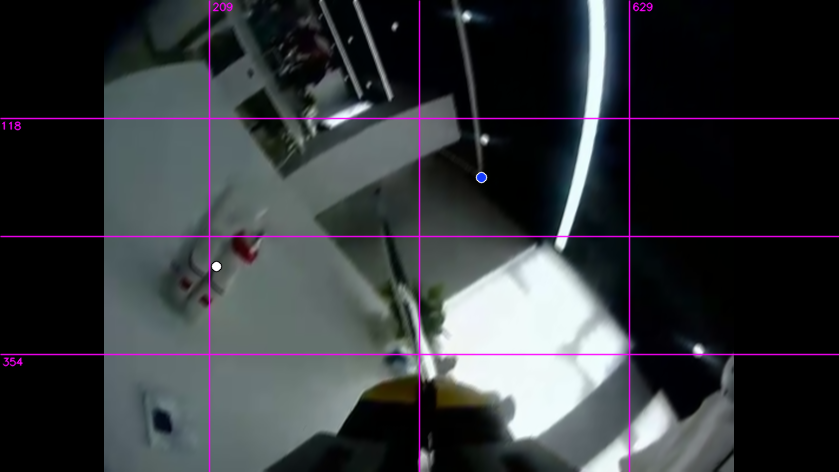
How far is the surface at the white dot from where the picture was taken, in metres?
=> 0.2 m
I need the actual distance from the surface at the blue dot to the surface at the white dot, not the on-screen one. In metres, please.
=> 3.7 m
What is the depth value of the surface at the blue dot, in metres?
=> 3.6 m
